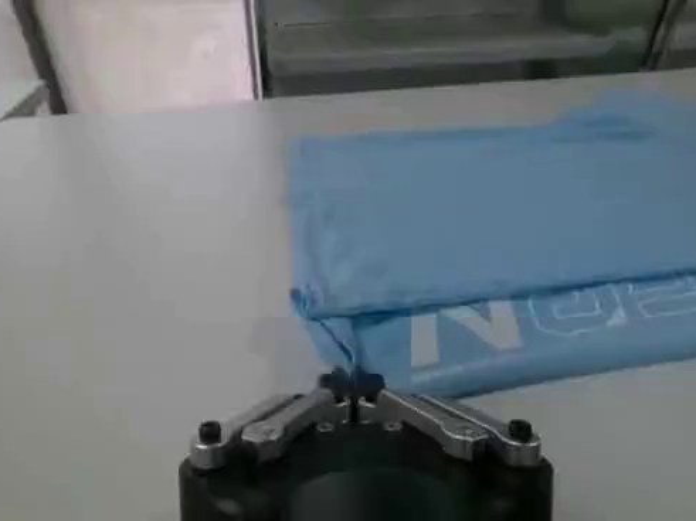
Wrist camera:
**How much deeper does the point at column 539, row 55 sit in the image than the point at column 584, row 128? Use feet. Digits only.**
2.3

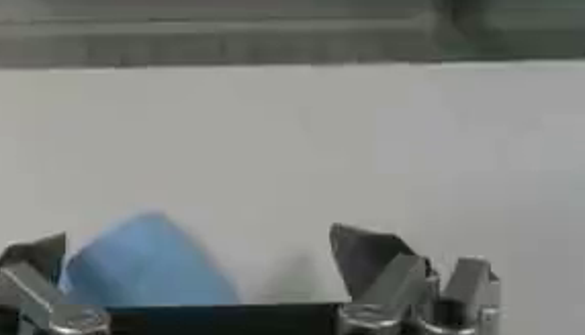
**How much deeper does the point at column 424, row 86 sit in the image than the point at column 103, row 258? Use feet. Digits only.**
0.3

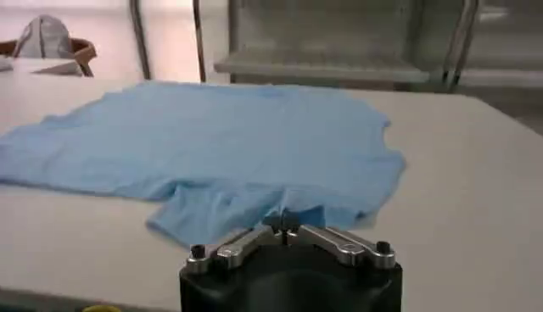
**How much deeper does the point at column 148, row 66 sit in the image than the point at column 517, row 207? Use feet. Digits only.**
5.3

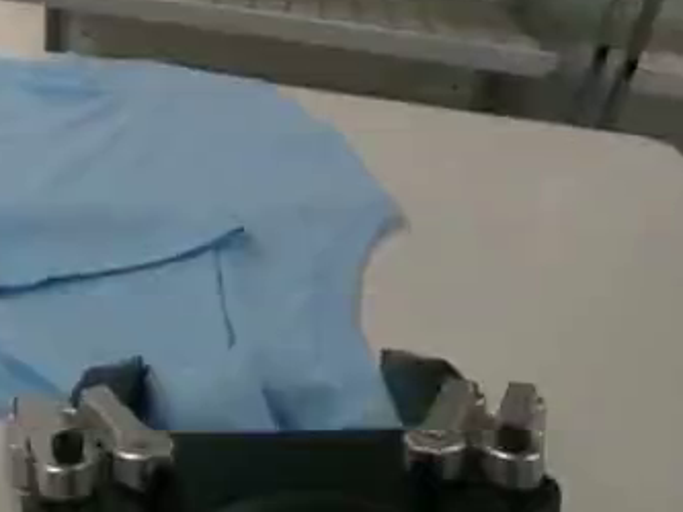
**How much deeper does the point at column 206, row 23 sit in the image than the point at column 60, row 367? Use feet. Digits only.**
2.6

